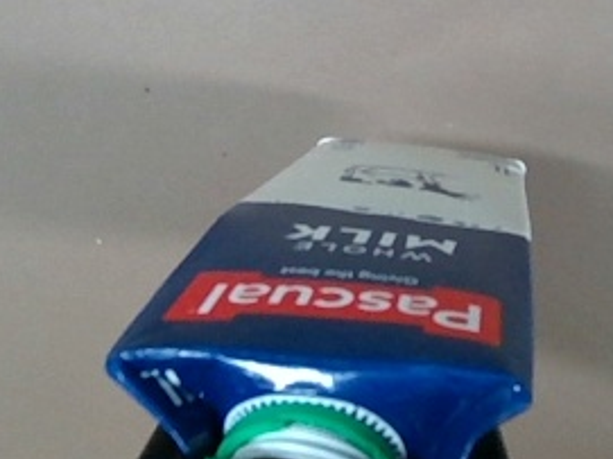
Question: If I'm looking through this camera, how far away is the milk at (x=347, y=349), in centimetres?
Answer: It's roughly 13.2 cm from the lens.

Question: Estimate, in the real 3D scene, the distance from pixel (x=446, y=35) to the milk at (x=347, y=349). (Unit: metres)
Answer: Roughly 0.299 m in a straight line.

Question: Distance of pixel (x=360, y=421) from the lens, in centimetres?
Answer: Close to 13.0 cm.

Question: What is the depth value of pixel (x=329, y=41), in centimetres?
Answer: About 41.2 cm from the camera.

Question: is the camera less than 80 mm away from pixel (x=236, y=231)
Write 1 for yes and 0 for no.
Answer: 0

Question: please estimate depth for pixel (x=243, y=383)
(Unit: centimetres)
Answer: About 13.3 cm.

